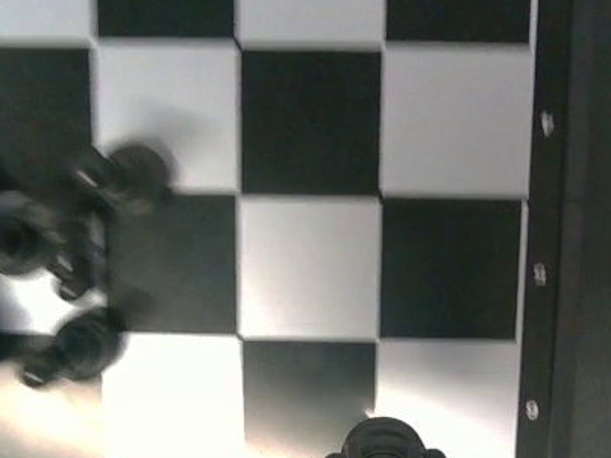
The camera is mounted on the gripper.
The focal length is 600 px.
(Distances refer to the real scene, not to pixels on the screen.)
Give me the direct distance from point column 564, row 401 to point column 220, row 96. No need to be exact. Spell it out.
Answer: Ten centimetres.
Estimate how far from the lens point column 243, row 219 is. No need to be exact. Spell it out.
Answer: Thirteen centimetres.
Depth of point column 169, row 454 from the viewer? No need to be exact. Spell it out.
Answer: Fourteen centimetres.
Can you tell how far point column 246, row 41 is from the camera? No need to be exact. Spell it out.
Answer: Thirteen centimetres.
